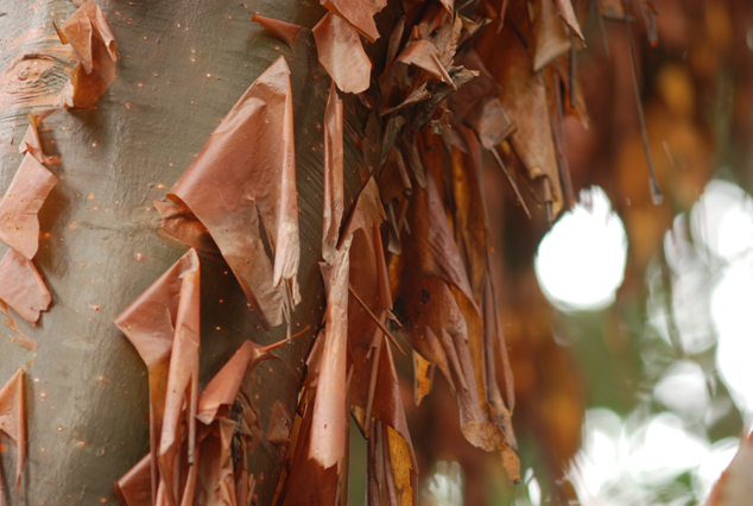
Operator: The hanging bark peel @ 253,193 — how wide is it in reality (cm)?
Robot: 4.3 cm.
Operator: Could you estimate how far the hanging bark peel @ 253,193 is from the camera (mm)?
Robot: 359 mm.
